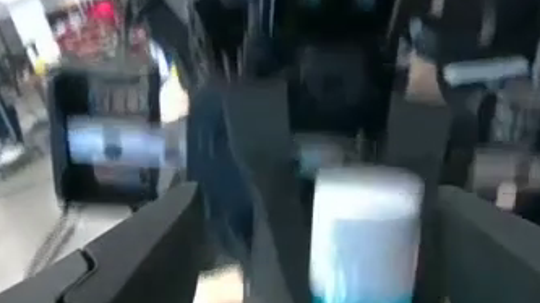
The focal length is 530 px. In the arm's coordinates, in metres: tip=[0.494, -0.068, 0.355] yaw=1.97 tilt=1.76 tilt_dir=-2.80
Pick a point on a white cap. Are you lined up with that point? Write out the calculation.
White cap: pixel (368, 200)
Going straight down, the gripper lands at: (321, 217)
Error right in the image: about 0.010 m
Error up in the image: about -0.002 m
Image right, in the arm's axes = (cos(yaw), sin(yaw)) = (cos(1.97), sin(1.97)) = (-0.389, 0.921)
Image up, in the arm's axes = (-sin(yaw), cos(yaw)) = (-0.921, -0.389)
Move = error right * image right + error up * image up = 0.010 * (-0.389, 0.921) + (-0.002) * (-0.921, -0.389) = (-0.002, 0.010) m
New position = tip + move = (0.494, -0.068) + (-0.002, 0.010) = (0.492, -0.058) m
Distance to move = sqrt((-0.002)^2 + 0.010^2) = 0.010 m
Lined up (within 0.02 m)? 0.010 < 0.02, so yes
